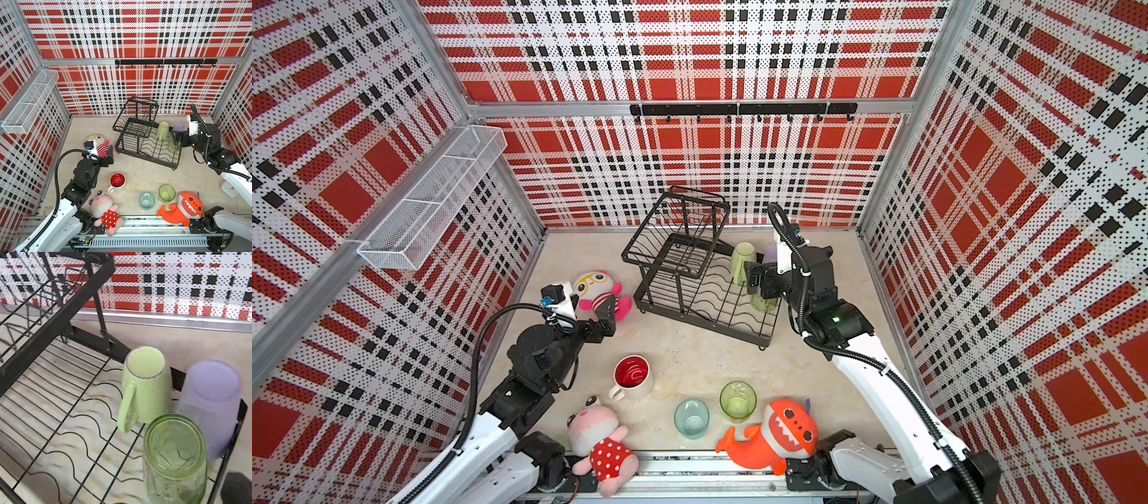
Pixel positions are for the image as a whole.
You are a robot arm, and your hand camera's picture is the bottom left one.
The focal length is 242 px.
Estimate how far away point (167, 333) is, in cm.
54.5
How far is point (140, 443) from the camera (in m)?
0.398
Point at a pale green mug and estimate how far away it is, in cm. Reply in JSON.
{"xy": [146, 386], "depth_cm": 34.0}
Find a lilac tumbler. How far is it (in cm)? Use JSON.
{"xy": [210, 404], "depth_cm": 27.3}
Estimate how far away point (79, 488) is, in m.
0.370
